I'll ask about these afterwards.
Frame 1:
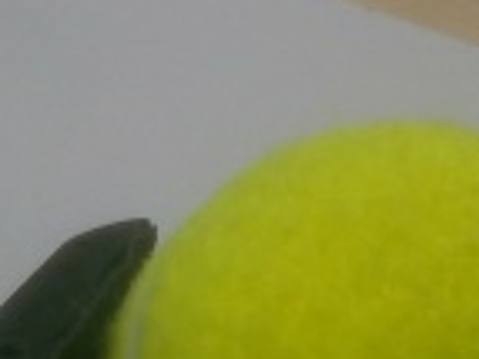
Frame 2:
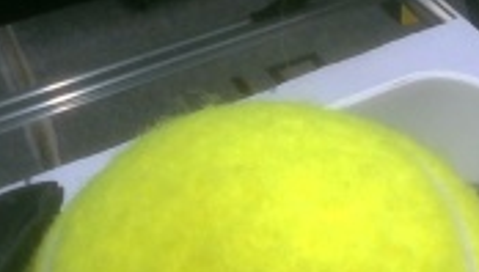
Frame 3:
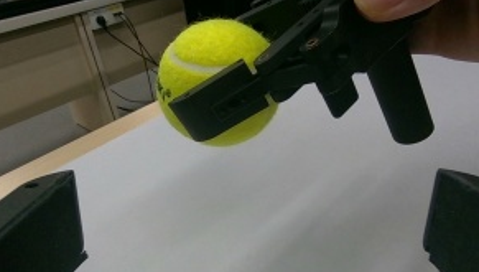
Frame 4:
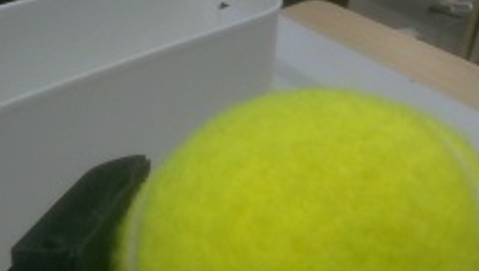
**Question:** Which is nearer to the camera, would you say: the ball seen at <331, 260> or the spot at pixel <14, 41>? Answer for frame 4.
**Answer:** Measured from the camera, the closer of the ball seen at <331, 260> and the spot at pixel <14, 41> is the ball seen at <331, 260>.

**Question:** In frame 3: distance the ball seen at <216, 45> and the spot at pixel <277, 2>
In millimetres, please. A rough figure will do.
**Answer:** Straight-line distance, the ball seen at <216, 45> to the spot at pixel <277, 2>: 61 mm.

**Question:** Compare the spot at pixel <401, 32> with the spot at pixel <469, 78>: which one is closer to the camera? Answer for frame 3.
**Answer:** Measured from the camera, the closer of the spot at pixel <401, 32> and the spot at pixel <469, 78> is the spot at pixel <401, 32>.

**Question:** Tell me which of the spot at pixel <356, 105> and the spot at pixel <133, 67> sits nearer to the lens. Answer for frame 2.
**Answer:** Looking at the spot at pixel <356, 105> and the spot at pixel <133, 67>, what sits nearer the lens is the spot at pixel <356, 105>.

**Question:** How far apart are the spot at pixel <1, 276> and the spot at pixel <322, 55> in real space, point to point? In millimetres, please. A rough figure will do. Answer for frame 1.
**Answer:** A straight line from the spot at pixel <1, 276> to the spot at pixel <322, 55> would be 162 mm long.

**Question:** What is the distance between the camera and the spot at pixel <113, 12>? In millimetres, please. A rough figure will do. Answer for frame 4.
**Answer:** The spot at pixel <113, 12> has a depth from the camera of 306 mm.

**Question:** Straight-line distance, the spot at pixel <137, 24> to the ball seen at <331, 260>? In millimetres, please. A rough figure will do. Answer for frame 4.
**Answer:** The real-world distance between the spot at pixel <137, 24> and the ball seen at <331, 260> is approximately 291 mm.

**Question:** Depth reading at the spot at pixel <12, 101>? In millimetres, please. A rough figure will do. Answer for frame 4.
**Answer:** From the lens, the spot at pixel <12, 101> is about 199 mm away.

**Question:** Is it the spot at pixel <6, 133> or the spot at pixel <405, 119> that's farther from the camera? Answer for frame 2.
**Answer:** Of the pair the spot at pixel <6, 133> and the spot at pixel <405, 119>, the one farther out is the spot at pixel <6, 133>.

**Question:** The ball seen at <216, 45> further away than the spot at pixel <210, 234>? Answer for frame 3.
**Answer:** no

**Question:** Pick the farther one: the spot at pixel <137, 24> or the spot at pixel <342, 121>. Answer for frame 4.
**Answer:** Depth comparison of the spot at pixel <137, 24> and the spot at pixel <342, 121>: the farther is the spot at pixel <137, 24>.

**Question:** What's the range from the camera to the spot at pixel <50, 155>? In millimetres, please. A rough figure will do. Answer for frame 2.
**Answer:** From where the picture was taken, the spot at pixel <50, 155> is about 1066 mm away.

